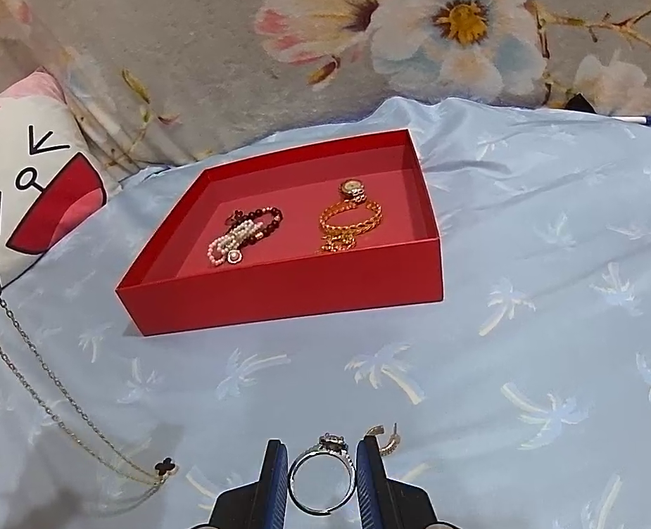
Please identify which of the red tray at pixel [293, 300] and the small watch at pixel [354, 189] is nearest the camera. The red tray
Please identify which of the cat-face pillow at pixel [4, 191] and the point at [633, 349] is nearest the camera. The point at [633, 349]
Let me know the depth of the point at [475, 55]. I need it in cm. Around 50.1 cm
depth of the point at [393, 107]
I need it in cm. Around 54.2 cm
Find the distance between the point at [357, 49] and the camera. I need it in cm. Around 53.2 cm
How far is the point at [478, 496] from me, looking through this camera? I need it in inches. Around 6.6 in
